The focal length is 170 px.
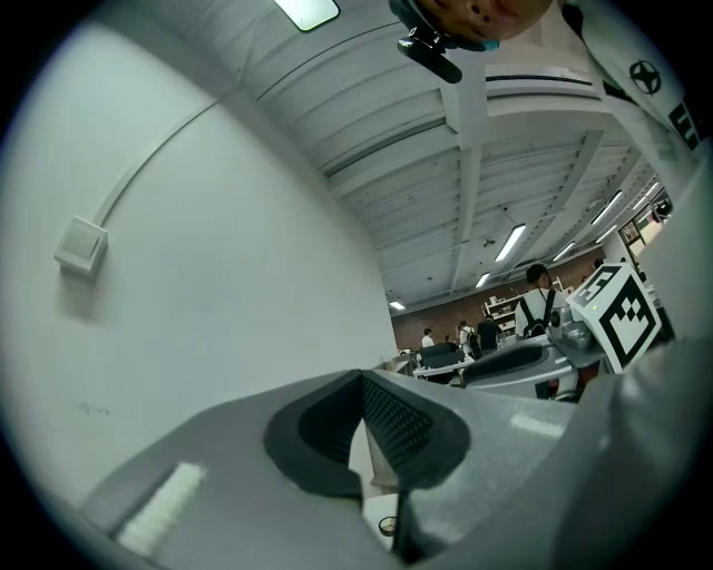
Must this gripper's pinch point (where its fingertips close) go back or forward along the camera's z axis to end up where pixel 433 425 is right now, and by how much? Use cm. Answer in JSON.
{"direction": "back", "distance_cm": 6.4}

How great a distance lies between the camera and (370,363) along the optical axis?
1.010m

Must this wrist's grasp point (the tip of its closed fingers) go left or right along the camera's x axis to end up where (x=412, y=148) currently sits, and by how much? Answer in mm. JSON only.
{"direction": "right", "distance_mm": 395}

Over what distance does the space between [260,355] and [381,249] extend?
2349 mm

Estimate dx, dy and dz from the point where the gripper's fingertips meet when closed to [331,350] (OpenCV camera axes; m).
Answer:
(-0.128, 0.224, 0.595)

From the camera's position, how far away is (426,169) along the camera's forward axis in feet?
4.445

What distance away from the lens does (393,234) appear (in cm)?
224.7

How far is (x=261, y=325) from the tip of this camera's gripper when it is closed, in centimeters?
44.2

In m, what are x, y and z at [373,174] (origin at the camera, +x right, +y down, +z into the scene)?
(0.113, -0.864, 1.146)

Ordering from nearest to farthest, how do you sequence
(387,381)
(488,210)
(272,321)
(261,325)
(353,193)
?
(387,381) < (261,325) < (272,321) < (353,193) < (488,210)

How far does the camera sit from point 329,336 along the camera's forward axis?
0.725m

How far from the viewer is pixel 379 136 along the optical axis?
101.5cm

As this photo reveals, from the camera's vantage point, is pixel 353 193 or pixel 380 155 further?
pixel 353 193

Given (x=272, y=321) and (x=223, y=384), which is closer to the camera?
(x=223, y=384)

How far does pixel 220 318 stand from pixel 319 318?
1.333 ft

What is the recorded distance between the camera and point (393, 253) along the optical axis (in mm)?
2684

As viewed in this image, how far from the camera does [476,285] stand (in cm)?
403.2

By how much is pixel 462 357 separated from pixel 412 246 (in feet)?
7.875

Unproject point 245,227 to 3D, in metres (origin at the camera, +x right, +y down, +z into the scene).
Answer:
(-0.369, -0.193, 0.472)

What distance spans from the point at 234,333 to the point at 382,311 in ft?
4.506

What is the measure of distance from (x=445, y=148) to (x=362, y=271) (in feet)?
3.854

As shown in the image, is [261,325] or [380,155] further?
[380,155]

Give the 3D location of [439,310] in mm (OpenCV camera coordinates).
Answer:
(2318, 673, 4562)

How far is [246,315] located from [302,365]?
25.5 cm

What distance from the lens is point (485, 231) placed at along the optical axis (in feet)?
7.867

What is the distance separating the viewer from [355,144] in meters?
1.056

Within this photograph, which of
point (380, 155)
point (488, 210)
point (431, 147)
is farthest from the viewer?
point (488, 210)
